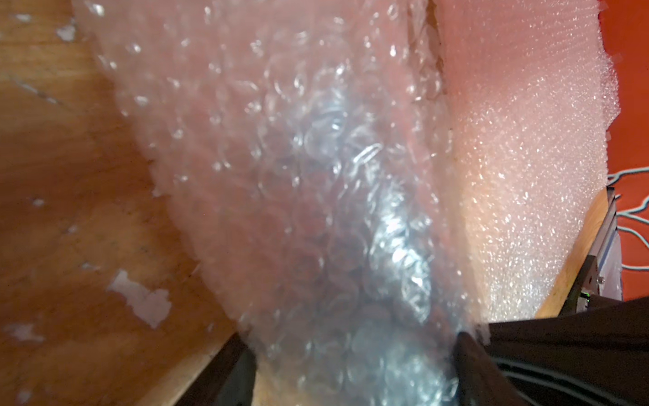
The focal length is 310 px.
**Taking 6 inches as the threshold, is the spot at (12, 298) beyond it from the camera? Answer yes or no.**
No

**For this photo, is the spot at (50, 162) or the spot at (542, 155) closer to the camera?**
The spot at (50, 162)

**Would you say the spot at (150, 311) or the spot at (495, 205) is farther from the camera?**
The spot at (495, 205)

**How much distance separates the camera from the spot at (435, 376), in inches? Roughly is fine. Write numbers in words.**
Four inches

